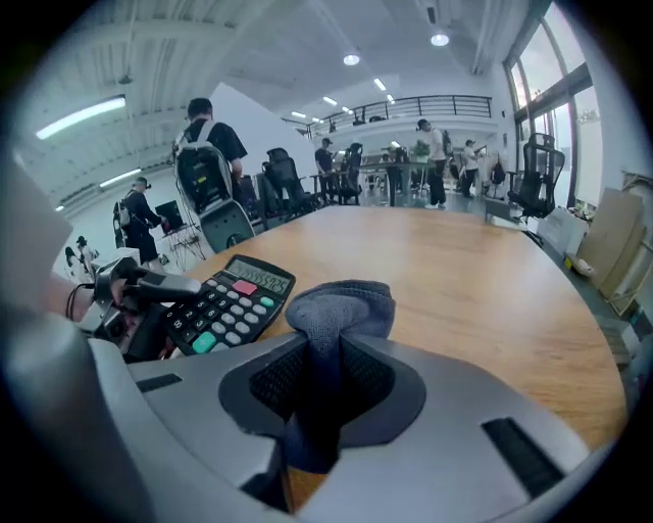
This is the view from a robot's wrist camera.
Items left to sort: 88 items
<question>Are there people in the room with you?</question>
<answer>Yes, several people are standing or walking in the background.</answer>
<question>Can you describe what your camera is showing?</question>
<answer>My gripper is at a wooden table with a dark grey fabric item between its jaws and a black calculator beside it, in a bright open room with office chairs, people and tall windows.</answer>
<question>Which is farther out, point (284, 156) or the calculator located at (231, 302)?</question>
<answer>Point (284, 156)</answer>
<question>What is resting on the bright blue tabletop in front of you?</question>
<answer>The tabletop is not blue but a light wood colour, and a calculator and a dark grey cloth item are at its near edge.</answer>
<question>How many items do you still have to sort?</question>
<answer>88 items</answer>
